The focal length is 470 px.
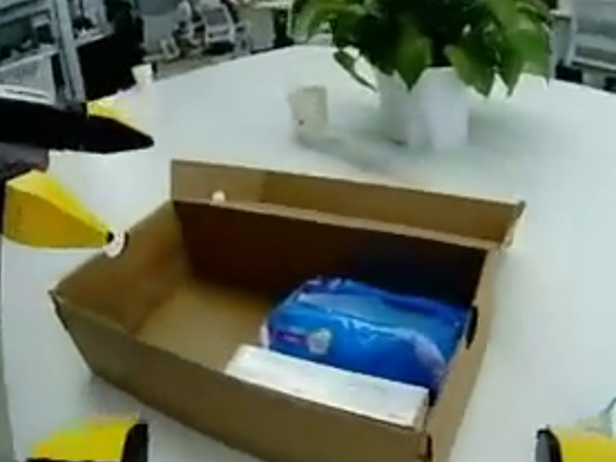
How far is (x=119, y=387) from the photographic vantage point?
342 millimetres

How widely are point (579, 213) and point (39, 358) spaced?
0.592m

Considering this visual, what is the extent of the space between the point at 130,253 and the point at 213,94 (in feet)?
2.947

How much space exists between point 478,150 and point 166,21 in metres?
5.442

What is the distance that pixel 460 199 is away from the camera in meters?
0.452

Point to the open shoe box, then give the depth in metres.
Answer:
[286,364], 0.270 metres

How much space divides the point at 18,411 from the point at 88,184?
1.671 ft

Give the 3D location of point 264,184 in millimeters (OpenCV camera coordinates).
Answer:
(-52, -55, 557)

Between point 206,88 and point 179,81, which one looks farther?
point 179,81

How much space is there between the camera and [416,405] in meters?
0.230

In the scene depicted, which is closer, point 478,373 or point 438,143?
point 478,373

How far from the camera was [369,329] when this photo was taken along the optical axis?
288 mm

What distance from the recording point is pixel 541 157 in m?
0.618

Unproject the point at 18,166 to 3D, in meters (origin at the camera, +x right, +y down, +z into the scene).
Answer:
(-0.129, -0.027, 0.181)

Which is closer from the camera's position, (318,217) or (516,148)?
(318,217)

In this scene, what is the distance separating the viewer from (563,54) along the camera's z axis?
2880 millimetres

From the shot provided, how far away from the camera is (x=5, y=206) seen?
16.9 cm

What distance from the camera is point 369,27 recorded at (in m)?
0.609
